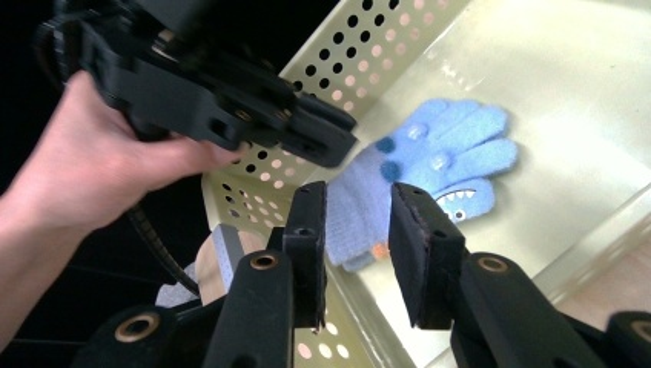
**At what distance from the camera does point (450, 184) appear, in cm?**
19.5

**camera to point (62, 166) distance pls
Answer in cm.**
17.3

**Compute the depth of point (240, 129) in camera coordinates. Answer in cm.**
15.8

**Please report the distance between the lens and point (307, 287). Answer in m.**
0.073

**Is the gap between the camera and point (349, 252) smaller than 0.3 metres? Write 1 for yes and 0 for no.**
1

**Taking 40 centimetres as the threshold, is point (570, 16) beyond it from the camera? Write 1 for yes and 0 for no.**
0

